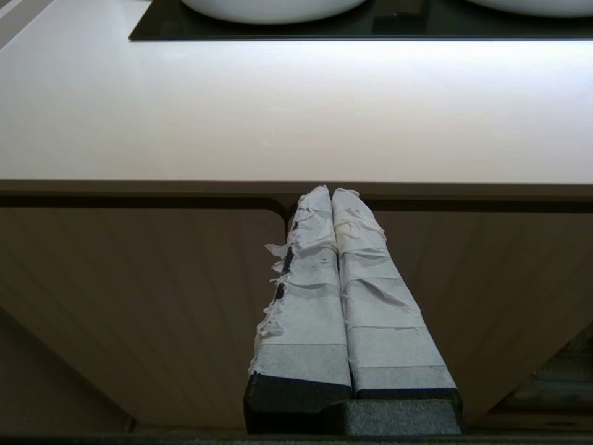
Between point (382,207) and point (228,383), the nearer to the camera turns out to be point (382,207).
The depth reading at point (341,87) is 46.7 cm.
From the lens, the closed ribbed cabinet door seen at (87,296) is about 55.0 cm away.
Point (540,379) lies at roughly 86.4 cm from the camera.
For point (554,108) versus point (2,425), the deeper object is point (2,425).
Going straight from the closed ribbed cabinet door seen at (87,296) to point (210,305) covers 17.1 cm.
